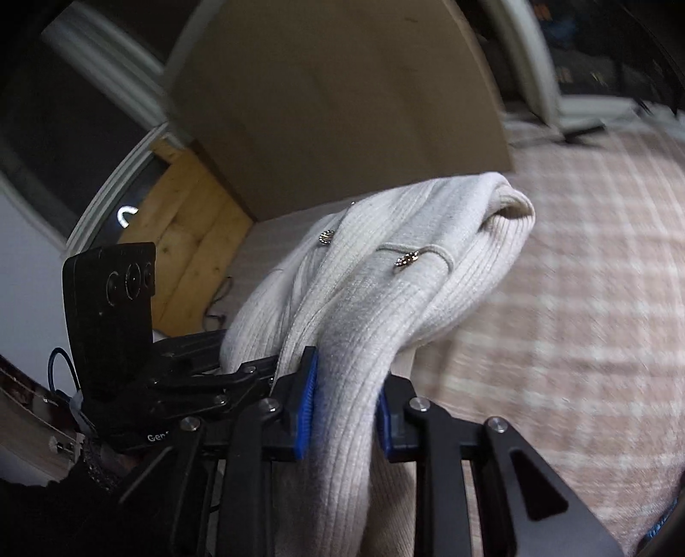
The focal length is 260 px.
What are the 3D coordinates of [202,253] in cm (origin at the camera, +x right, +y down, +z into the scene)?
(-32.4, -7.6, 54.0)

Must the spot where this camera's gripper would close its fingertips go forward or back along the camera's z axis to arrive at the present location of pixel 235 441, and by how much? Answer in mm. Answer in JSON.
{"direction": "back", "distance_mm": 70}

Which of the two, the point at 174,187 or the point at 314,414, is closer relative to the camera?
the point at 314,414

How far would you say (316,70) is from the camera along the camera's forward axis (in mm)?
244

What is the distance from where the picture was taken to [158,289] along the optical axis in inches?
18.82

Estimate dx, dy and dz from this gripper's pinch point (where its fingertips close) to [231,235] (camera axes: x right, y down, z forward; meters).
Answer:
(-0.269, -0.160, 0.451)

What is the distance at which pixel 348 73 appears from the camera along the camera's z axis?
235 mm

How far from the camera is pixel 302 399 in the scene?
3.24 inches

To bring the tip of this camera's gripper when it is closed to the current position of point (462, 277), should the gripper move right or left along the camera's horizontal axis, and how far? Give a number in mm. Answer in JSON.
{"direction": "right", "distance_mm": 56}

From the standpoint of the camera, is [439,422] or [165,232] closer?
[439,422]

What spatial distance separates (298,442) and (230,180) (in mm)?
581

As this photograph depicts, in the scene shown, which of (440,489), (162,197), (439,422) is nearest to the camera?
(440,489)

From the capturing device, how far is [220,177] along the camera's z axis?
53.2 cm

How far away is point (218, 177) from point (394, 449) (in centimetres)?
64.3

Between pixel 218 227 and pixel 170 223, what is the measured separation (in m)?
0.119

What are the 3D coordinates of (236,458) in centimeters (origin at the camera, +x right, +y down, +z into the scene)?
(-2.8, 4.4, 5.3)

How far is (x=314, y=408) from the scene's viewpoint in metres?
0.091

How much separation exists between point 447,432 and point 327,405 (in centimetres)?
4.4

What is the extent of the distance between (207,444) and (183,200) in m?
0.596

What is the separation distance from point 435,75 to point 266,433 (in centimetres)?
31.6

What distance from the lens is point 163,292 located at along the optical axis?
0.486m

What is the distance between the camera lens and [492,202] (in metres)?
0.127

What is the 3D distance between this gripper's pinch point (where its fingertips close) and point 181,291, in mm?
532

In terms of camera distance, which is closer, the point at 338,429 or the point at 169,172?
the point at 338,429

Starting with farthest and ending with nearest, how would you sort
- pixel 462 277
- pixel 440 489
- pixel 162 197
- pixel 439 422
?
pixel 162 197 → pixel 462 277 → pixel 439 422 → pixel 440 489

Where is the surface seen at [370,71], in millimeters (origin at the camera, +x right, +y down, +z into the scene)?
(30, -244, 223)

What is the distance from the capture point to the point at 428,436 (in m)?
0.063
